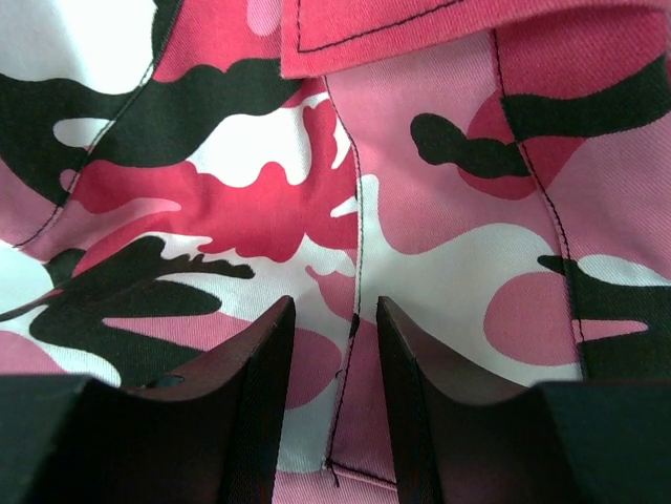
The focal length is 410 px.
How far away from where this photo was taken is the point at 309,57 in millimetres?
124

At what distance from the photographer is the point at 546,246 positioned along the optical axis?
0.135m

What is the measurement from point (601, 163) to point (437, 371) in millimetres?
62

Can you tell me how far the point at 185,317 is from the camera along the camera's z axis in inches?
5.94

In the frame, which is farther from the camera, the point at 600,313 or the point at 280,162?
the point at 280,162

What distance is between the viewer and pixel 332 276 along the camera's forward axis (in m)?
0.162

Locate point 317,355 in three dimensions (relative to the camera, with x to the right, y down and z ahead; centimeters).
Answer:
(-0.8, 3.5, 14.4)

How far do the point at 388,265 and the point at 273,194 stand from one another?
60mm

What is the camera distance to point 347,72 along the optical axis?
0.134 metres

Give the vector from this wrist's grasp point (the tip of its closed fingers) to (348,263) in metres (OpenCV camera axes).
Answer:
(0.004, -0.014, 0.012)

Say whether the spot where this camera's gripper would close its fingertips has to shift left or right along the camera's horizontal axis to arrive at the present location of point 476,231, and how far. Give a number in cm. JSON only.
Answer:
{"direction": "right", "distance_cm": 5.0}

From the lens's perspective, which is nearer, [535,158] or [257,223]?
[535,158]

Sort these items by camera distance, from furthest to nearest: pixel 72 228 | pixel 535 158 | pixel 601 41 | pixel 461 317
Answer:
pixel 72 228
pixel 461 317
pixel 535 158
pixel 601 41

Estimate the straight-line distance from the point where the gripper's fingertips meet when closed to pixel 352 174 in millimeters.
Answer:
54

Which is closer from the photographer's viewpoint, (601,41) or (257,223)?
(601,41)

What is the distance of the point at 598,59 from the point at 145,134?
0.146 m

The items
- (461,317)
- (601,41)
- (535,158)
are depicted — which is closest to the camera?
(601,41)

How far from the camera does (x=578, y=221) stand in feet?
0.383

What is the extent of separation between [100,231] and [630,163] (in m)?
0.190

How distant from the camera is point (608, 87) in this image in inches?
3.19

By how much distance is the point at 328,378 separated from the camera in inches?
5.42

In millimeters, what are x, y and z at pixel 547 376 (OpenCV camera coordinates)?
(62, 36, 121)

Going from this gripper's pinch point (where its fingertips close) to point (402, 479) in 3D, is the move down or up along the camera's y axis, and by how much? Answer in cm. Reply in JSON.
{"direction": "down", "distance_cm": 3.3}

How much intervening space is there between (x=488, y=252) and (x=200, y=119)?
0.118m

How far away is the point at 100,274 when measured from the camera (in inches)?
6.67

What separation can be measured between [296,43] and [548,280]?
0.365 feet

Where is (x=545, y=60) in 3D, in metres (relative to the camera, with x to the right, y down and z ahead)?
(0.043, -0.041, 0.085)
